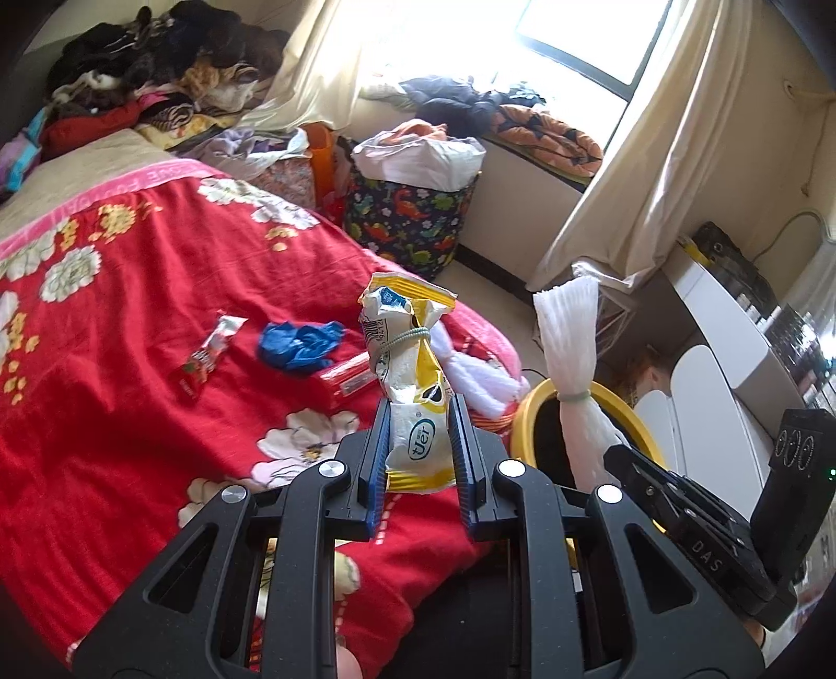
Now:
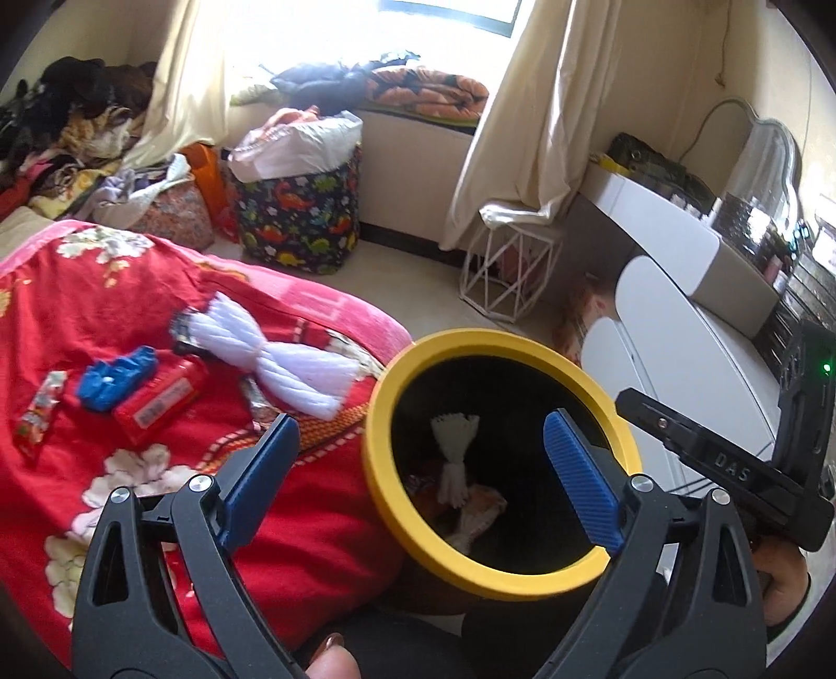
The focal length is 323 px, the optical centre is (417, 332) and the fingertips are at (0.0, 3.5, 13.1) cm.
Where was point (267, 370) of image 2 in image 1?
[457, 373]
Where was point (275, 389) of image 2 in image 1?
[463, 390]
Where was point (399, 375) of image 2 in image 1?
[538, 400]
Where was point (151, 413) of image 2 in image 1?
[354, 385]
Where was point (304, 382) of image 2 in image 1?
[485, 389]
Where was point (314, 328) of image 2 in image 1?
[477, 346]
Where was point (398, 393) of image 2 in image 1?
[536, 413]
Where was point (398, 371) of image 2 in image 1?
[538, 397]
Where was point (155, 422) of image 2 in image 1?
[354, 393]
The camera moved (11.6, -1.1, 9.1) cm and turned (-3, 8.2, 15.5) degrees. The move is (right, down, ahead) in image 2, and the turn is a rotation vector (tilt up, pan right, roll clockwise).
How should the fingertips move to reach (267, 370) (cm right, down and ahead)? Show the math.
Match in image 1: (457, 373)
Lens distortion: too large to triangulate
Depth by eye ≈ 22.4 cm
Right of the camera ≈ -11.4 cm
Down from the camera ≈ 2.9 cm
Offset = (right, down, depth) - fingertips = (-11.4, 2.9, 22.4) - (0.0, 3.5, 13.1) = (-11.4, -0.6, 9.3) cm
If I closed now, would that point be between the fingertips? no
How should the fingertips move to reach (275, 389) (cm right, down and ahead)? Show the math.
Match in image 1: (463, 390)
Lens distortion: too large to triangulate
Depth by eye ≈ 22.0 cm
Right of the camera ≈ -10.6 cm
Down from the camera ≈ 4.3 cm
Offset = (right, down, depth) - fingertips = (-10.6, 4.3, 22.0) - (0.0, 3.5, 13.1) = (-10.6, 0.8, 8.9) cm
If I closed now, would that point be between the fingertips? no
